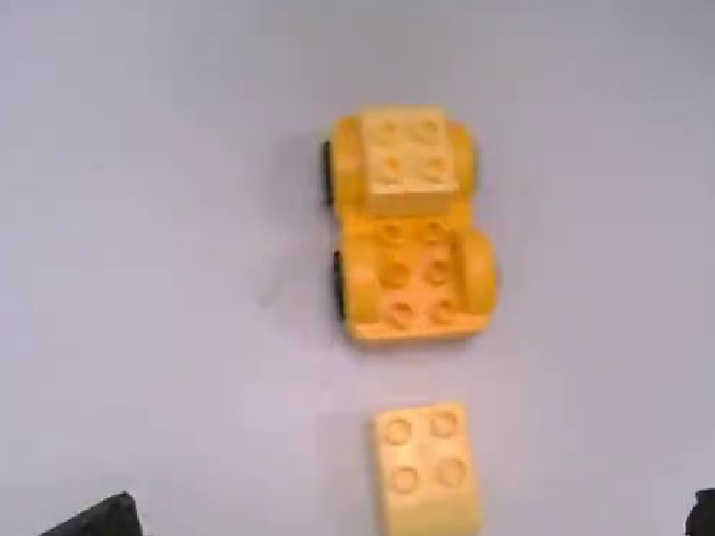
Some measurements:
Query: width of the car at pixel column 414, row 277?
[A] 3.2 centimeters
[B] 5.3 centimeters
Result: B
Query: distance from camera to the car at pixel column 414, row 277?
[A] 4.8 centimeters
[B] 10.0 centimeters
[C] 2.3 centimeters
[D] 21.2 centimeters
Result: D
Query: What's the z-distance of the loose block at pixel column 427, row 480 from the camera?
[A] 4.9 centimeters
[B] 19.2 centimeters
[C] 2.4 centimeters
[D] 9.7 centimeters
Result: B
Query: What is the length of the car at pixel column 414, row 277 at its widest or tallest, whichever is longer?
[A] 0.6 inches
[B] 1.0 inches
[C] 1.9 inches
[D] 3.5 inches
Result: D
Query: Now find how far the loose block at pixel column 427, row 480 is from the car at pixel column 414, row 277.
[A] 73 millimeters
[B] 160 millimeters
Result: A
